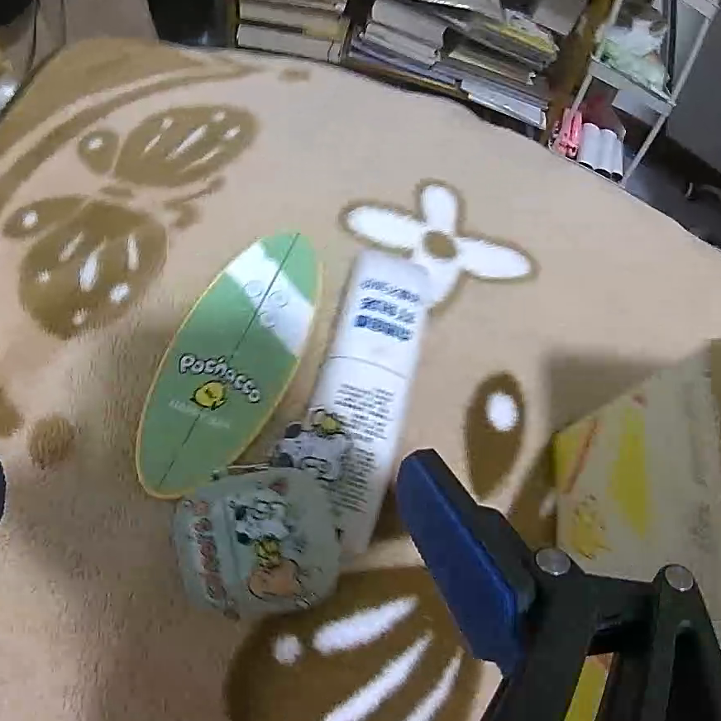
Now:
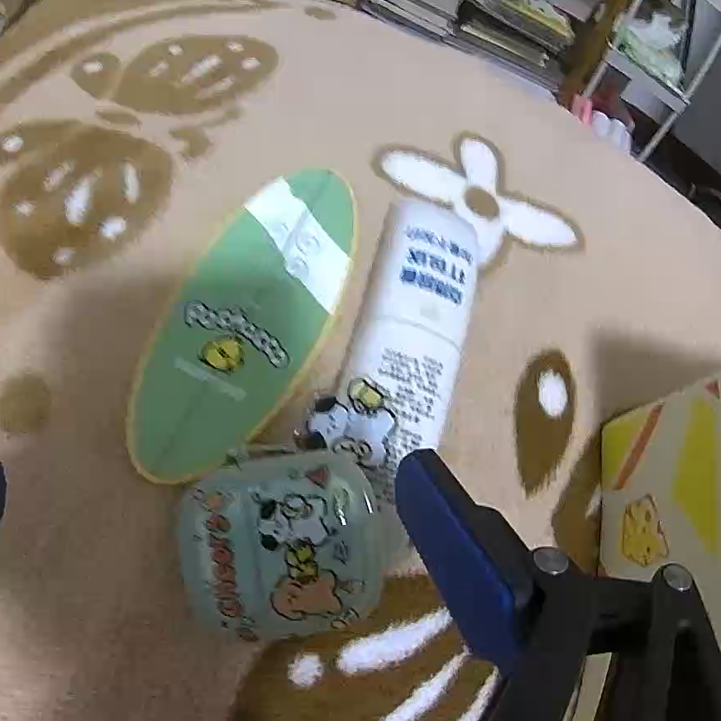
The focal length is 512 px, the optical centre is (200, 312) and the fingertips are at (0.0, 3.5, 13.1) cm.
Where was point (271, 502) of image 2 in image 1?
[242, 507]
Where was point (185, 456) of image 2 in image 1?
[181, 477]
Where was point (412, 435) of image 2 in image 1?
[365, 453]
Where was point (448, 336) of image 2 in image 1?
[396, 370]
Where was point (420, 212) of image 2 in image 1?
[376, 264]
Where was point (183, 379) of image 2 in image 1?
[178, 416]
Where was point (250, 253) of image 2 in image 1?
[231, 310]
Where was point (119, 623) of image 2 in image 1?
[132, 612]
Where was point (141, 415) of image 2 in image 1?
[146, 446]
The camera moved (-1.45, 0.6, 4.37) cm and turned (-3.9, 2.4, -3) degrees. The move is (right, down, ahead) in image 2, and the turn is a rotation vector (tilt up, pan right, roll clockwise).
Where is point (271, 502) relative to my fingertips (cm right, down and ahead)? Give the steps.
In image 1: (242, 507)
Lens distortion: small
Without the rotation = (242, 507) rotated by (3.9, -2.4, 3) degrees = (211, 469)
Shift in x = 211 - 271 = -60 px
Pixels from centre = 211 - 200 = 11 px
Depth = (focal length * move right - pixels from centre * move ahead) / shift = (512 * (-1.45) - 11 * 4.37) / (-60) = (-742.4 - 48.07) / (-60) = -790.47 / (-60) = 13.2 cm
Right of the camera ~ 1.9 cm
Down from the camera ~ 5.2 cm
Offset = (right, down, depth) - fingertips = (1.9, 5.2, 13.2) - (0.0, 3.5, 13.1) = (1.9, 1.7, 0.1) cm
Between the fingers? maybe
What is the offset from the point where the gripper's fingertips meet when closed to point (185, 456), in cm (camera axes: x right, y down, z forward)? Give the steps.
In image 1: (181, 477)
Lens distortion: small
Without the rotation = (181, 477) rotated by (3.9, -2.4, 3) degrees = (152, 438)
Shift in x = 152 - 185 = -33 px
Pixels from centre = 152 - 200 = -48 px
Depth = (focal length * move right - pixels from centre * move ahead) / shift = (512 * (-1.45) - (-48) * 4.37) / (-33) = (-742.4 - (-209.76)) / (-33) = -532.64 / (-33) = 16.1 cm
Right of the camera ~ -0.5 cm
Down from the camera ~ 4.7 cm
Offset = (right, down, depth) - fingertips = (-0.5, 4.7, 16.1) - (0.0, 3.5, 13.1) = (-0.5, 1.2, 3.0) cm
Between the fingers? no
